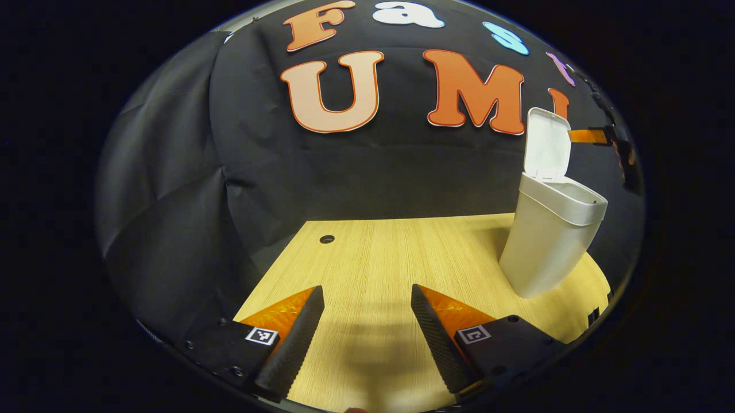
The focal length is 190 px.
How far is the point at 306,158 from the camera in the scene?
1.803 feet

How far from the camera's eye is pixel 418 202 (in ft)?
1.980

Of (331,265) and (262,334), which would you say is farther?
(331,265)

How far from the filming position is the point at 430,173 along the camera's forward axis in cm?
53.8

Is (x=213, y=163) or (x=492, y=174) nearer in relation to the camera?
(x=213, y=163)

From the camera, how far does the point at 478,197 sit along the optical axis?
56.9cm

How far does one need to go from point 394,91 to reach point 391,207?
0.428 meters

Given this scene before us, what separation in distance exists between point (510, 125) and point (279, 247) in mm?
965

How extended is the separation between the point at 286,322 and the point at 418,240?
1.702ft

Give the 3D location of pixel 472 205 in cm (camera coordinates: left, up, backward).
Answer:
(-38.4, 2.2, -59.0)

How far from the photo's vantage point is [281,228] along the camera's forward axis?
2.088 ft

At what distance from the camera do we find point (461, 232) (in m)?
0.567

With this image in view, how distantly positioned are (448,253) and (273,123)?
0.699 metres

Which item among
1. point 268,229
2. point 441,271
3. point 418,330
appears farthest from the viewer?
point 268,229

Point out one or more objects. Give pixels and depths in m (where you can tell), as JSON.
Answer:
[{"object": "tabletop", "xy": [390, 258], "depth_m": 0.495}, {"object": "bin", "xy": [548, 241]}]

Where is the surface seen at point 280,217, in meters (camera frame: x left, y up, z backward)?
(0.317, -0.030, -0.618)

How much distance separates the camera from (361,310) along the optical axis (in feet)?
1.113

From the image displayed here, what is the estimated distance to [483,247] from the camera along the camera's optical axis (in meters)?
0.479
